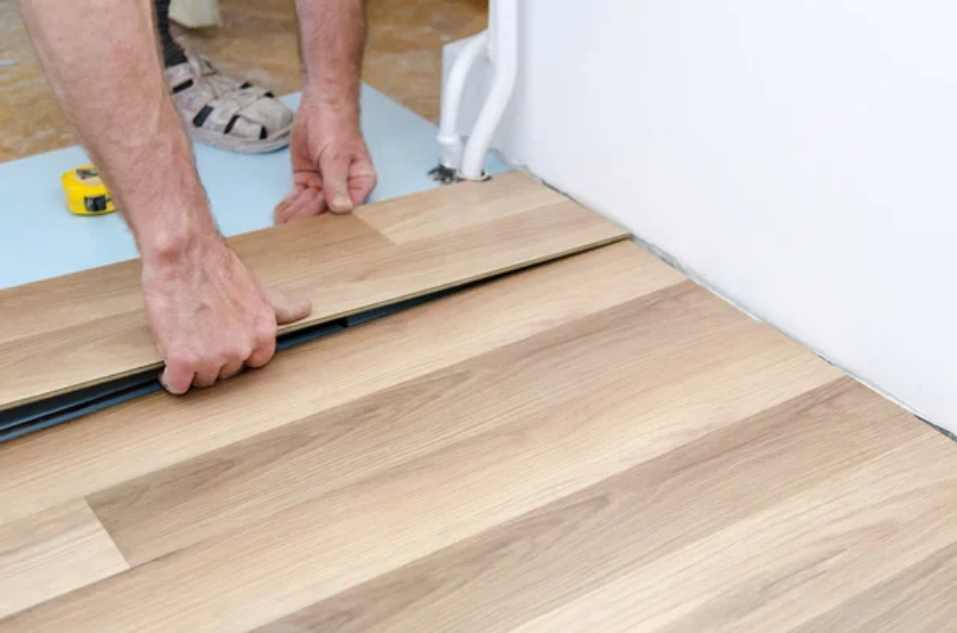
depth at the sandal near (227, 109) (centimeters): 229.9
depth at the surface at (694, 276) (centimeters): 195.4
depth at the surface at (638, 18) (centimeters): 193.9
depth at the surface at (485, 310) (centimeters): 188.1
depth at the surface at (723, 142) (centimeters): 187.5
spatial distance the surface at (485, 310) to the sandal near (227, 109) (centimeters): 61.0
